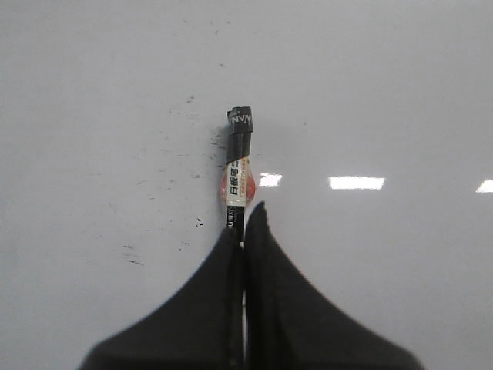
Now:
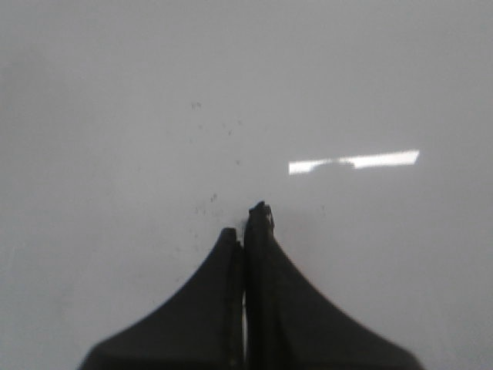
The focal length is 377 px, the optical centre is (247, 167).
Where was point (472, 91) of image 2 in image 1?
[465, 25]
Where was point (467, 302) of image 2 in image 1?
[441, 235]
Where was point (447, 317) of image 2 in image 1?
[419, 248]
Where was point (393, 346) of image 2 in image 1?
on the gripper
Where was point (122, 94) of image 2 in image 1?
out of view
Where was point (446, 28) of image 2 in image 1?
out of view
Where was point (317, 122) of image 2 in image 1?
[309, 34]
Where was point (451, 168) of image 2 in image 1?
[438, 98]
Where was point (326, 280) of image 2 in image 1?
[299, 197]
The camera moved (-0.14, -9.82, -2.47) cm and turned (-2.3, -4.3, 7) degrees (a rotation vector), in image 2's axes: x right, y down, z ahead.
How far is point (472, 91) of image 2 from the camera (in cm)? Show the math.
Same point in image 1: (465, 25)
Lens distortion: small
With the camera's turn undone = (465, 25) rotated by (2.3, 4.3, -7) degrees = (487, -29)
Parallax in y = -29 - 91 = -120 px
Pixels from centre = -29 - 167 = -196 px
Depth = (focal length · move down - pixels from centre · move ahead) / parallax = (377 · (-9.82) - (-196) · (-2.47)) / (-120) = (-3702.14 - 484.12) / (-120) = -4186.26 / (-120) = 34.9 cm
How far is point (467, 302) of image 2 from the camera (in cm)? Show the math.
Same point in image 1: (441, 235)
Lens distortion: small
With the camera's turn undone = (441, 235) rotated by (2.3, 4.3, -7) degrees = (483, 195)
Parallax in y = 195 - 302 = -107 px
Pixels from centre = 195 - 167 = 28 px
Depth = (focal length · move down - pixels from centre · move ahead) / parallax = (377 · (-9.82) - 28 · (-2.47)) / (-107) = (-3702.14 - (-69.16)) / (-107) = -3632.98 / (-107) = 34.0 cm
